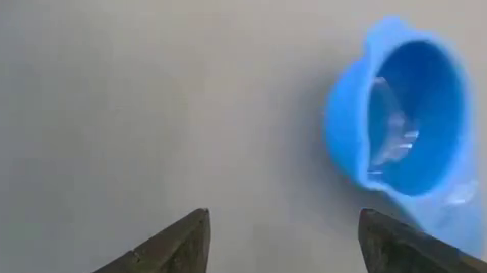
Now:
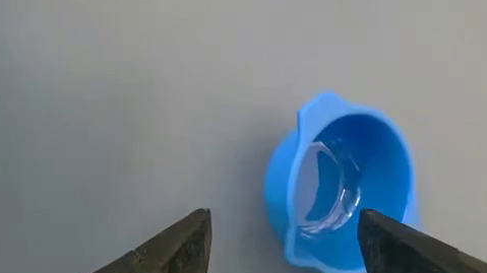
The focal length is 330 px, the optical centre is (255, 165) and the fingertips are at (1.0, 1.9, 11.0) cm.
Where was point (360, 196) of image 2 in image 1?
[418, 130]
